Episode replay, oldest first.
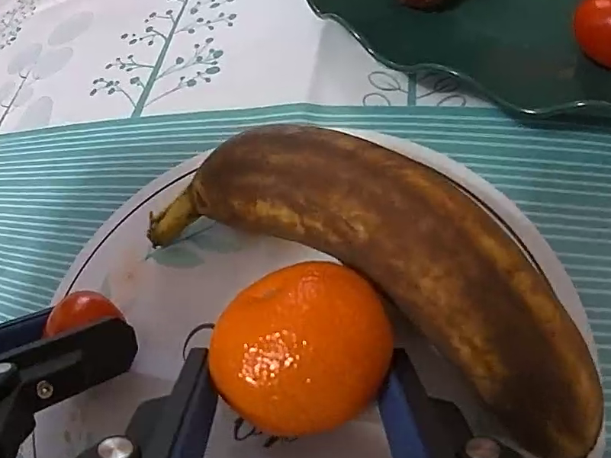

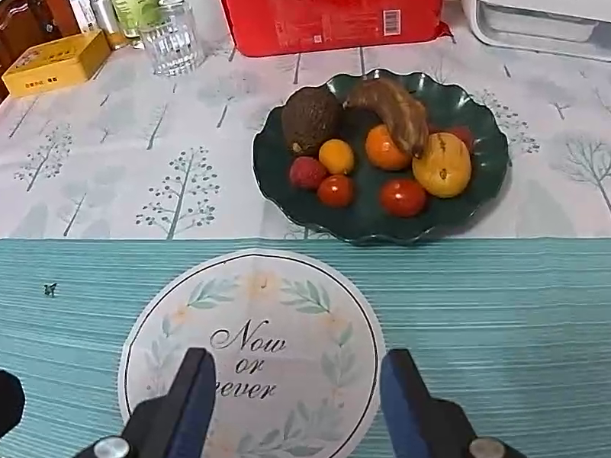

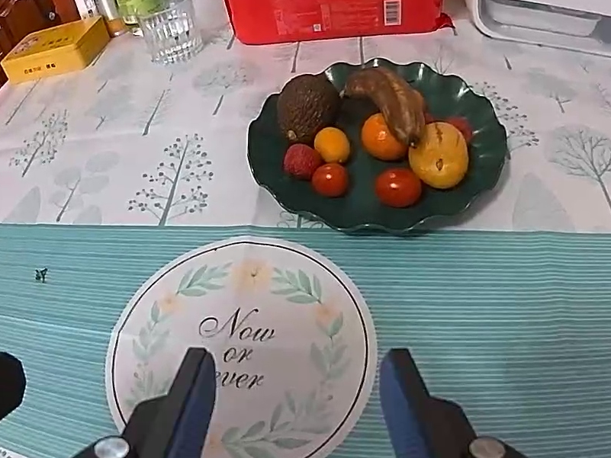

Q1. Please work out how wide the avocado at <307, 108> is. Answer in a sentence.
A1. Measured across, the avocado at <307, 108> comes to 6.7 cm.

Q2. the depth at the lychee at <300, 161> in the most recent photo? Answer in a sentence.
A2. The camera sees the lychee at <300, 161> in the most recent photo at a depth of 40.2 cm.

